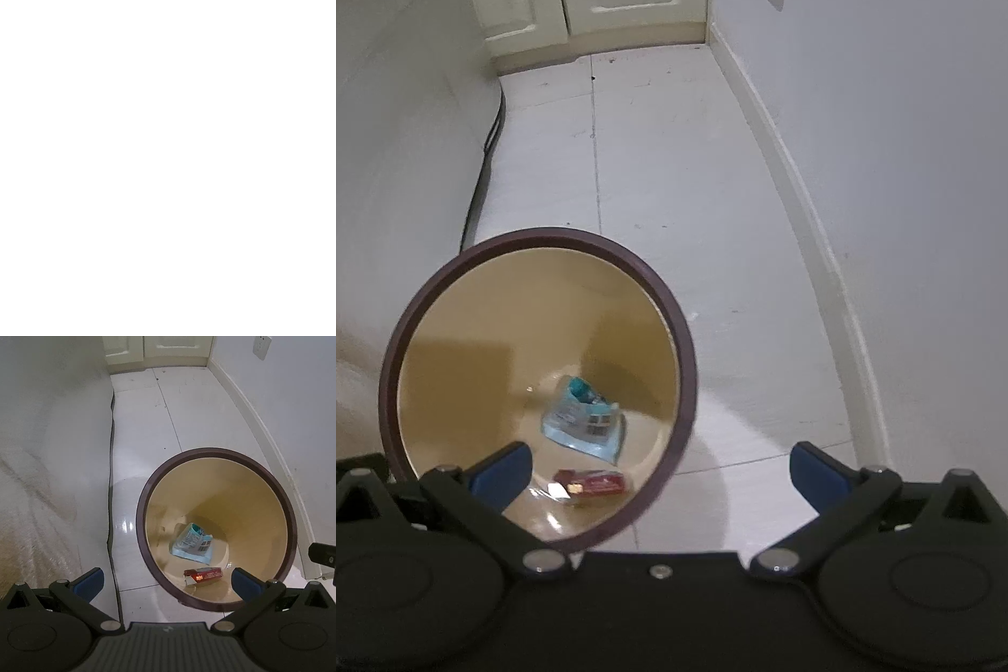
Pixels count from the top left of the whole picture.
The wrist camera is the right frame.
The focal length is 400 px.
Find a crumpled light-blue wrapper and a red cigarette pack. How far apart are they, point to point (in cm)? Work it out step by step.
Crumpled light-blue wrapper: at (582, 419), depth: about 45.9 cm
Red cigarette pack: at (594, 484), depth: about 42.7 cm
Gap in the image plane: about 7.0 cm
Depth gap = 45.9 - 42.7 = 3.2 cm
Straight-line distance = sqrt(gap in the image plane^2 + depth gap^2) = sqrt(7.0^2 + 3.2^2) = 7.7 cm
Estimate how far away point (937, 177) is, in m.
0.27
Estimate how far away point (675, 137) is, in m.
0.69
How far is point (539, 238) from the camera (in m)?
0.30
